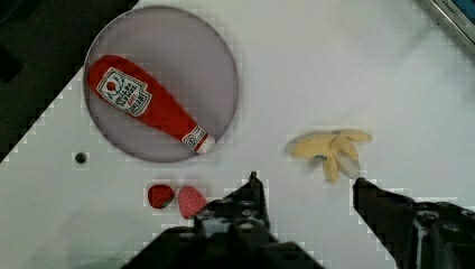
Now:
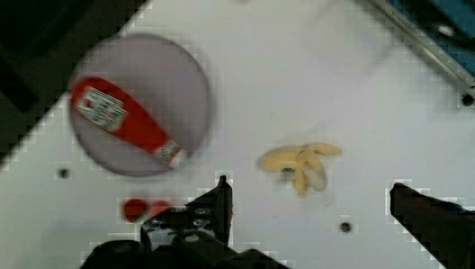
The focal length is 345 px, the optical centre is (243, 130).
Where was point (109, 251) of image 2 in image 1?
on the gripper
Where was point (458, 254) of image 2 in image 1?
on the gripper
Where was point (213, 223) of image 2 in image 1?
on the gripper
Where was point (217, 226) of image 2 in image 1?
on the gripper
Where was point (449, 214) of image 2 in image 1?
on the gripper
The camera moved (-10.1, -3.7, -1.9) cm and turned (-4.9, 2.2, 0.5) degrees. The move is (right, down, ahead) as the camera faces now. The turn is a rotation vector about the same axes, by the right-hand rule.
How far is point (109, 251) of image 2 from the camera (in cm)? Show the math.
Same point in image 1: it moves with the camera, so can't triangulate
Depth by eye ≈ 9.1 cm
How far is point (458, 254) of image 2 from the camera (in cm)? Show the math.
Same point in image 1: it moves with the camera, so can't triangulate
Depth by eye ≈ 12.9 cm
